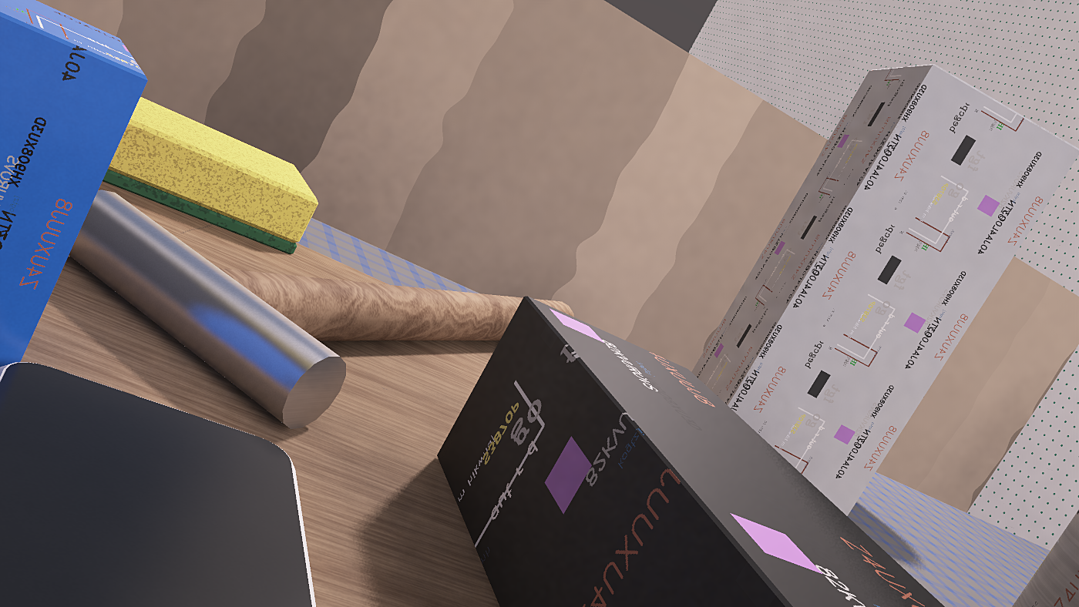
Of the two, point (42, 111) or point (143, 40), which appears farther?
point (143, 40)

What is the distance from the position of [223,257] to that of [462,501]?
7.32 inches

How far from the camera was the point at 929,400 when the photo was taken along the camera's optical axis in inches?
42.89

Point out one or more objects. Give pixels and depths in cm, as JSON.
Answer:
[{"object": "box", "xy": [879, 270], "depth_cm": 40.1}, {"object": "sponge", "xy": [211, 177], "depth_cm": 46.1}]

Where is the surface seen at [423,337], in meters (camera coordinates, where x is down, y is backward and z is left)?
(0.016, -0.451, 0.053)

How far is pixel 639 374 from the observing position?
30.4 centimetres

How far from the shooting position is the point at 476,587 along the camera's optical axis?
0.887 feet

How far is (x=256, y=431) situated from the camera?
11.41 inches

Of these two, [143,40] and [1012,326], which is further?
[1012,326]

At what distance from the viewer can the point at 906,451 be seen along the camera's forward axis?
1.105 m

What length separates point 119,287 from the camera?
0.322 meters

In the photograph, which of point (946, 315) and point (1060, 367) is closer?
point (946, 315)

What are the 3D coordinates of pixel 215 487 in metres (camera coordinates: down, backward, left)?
(0.044, -0.232, 0.077)

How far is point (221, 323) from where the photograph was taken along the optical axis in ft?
0.995

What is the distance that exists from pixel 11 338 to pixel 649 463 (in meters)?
0.160

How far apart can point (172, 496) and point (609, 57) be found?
0.705 m

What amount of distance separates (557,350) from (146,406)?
0.379 feet

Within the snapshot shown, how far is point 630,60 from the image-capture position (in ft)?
2.837
